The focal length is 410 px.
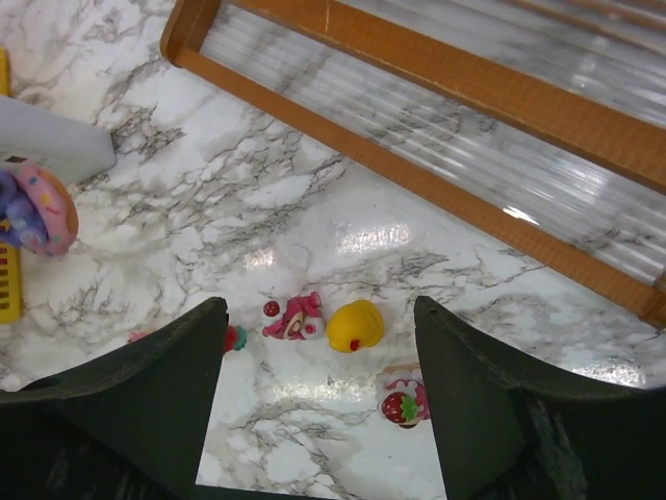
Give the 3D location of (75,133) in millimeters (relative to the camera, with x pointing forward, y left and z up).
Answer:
(440, 283, 129)

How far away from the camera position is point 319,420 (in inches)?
14.98

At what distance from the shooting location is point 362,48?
0.201 metres

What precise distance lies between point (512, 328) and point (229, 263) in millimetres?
273

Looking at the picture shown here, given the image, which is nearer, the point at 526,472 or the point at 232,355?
the point at 526,472

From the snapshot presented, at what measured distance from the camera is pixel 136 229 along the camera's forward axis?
0.470m

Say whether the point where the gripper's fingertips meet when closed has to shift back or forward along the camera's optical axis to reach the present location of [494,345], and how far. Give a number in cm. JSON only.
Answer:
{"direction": "back", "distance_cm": 5.4}

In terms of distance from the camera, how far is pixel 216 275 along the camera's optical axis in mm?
426

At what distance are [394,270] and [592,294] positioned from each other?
150 mm

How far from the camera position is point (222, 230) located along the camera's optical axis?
42.5 cm

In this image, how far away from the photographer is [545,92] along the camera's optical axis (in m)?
0.170

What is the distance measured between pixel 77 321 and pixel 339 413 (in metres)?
0.359

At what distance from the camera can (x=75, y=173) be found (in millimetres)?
474

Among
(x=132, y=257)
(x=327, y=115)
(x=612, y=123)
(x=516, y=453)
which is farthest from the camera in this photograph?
(x=132, y=257)

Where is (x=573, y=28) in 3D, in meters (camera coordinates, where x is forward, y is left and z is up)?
(0.305, -0.180, 0.168)

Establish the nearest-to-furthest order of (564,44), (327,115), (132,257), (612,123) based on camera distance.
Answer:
(612,123) → (564,44) → (327,115) → (132,257)

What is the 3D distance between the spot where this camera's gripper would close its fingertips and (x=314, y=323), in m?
0.214

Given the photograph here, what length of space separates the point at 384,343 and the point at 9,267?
50.7cm

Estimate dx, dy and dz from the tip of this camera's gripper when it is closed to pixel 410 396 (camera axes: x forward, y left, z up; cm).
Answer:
(13.9, -5.9, -8.2)

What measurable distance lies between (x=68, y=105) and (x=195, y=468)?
1.854 feet

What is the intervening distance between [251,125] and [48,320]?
0.380m

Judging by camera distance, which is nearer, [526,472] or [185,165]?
[526,472]

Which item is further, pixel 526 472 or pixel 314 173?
pixel 314 173

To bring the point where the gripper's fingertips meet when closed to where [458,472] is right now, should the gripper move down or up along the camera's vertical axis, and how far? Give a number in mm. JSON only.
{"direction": "down", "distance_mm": 33}

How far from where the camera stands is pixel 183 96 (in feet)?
1.468

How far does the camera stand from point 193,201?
44.0 cm

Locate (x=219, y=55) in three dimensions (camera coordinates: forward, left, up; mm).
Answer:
(429, 124, 208)
